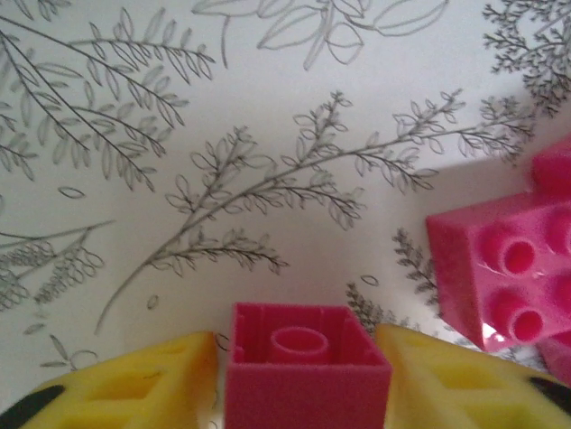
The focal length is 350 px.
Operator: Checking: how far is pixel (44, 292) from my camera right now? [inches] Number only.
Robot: 3.5
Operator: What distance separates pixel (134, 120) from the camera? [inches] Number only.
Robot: 3.4
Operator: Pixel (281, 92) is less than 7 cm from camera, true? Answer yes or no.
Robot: no
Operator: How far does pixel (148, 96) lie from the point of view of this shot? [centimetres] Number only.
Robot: 8.5
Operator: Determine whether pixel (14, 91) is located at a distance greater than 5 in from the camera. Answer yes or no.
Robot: no
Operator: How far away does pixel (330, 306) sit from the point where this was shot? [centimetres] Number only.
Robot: 9.4
